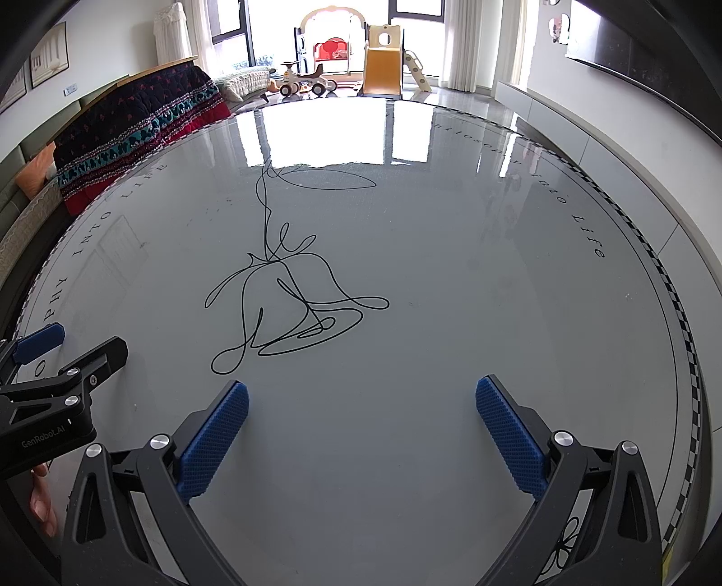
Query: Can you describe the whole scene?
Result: A gripper is held over a glossy grey surface with a black line drawing of a flower and a checkered edge. Around it is a bright living room with a sofa on the left and a pale wall on the right. Children's play equipment stands by the windows at the far end.
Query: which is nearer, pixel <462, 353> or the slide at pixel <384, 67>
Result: Pixel <462, 353>.
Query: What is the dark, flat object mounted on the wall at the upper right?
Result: It looks like a large flat-screen television.
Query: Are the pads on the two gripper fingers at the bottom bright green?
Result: No, the pads on those gripper fingers are blue.
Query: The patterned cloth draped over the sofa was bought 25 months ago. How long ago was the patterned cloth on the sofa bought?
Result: It was bought 25 months ago.
